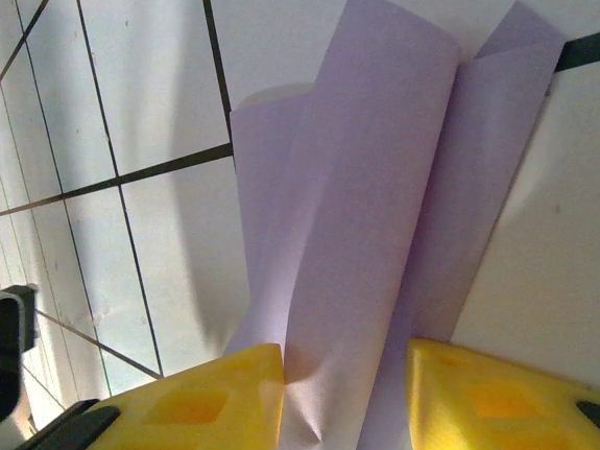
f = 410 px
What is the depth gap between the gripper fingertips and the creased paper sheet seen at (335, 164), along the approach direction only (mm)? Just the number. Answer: 9
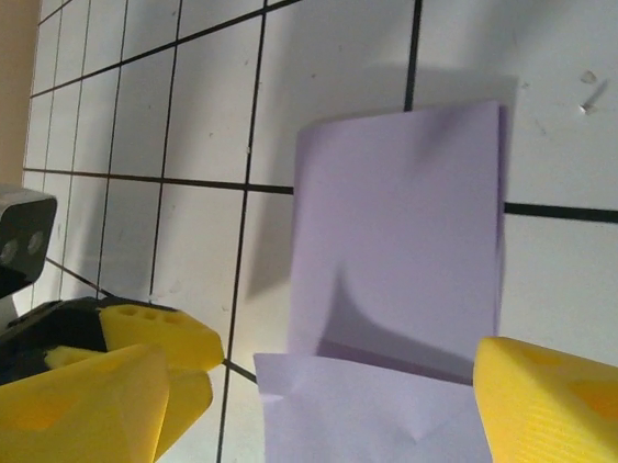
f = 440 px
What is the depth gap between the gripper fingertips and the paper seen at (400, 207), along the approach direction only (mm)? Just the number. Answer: 86
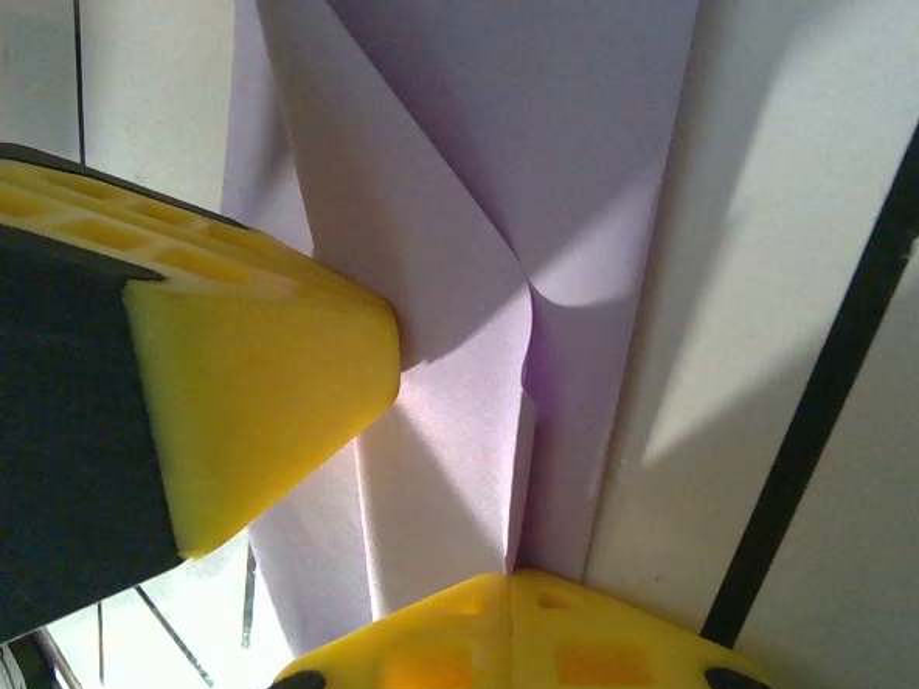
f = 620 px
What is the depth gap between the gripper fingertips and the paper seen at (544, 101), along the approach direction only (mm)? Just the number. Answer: 18
